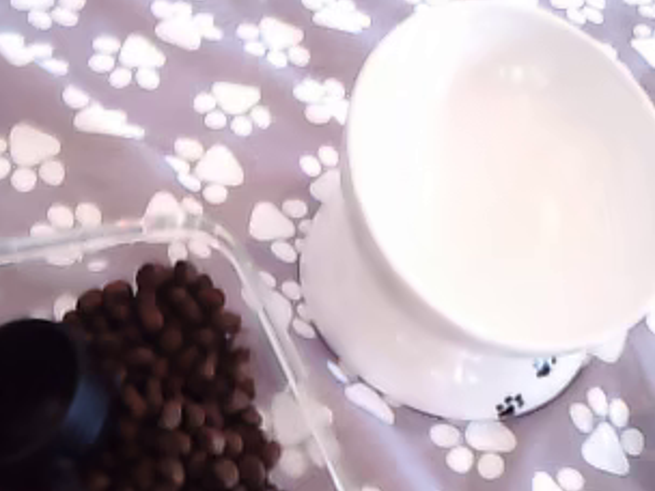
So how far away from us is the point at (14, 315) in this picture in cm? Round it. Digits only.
34

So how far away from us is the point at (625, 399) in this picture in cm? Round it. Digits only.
39

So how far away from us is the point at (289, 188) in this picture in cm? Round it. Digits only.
41

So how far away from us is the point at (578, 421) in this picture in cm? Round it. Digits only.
38

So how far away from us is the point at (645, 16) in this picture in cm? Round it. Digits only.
56

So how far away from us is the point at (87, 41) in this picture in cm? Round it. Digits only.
43

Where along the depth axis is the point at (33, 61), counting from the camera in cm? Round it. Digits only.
41

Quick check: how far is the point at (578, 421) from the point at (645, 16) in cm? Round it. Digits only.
27

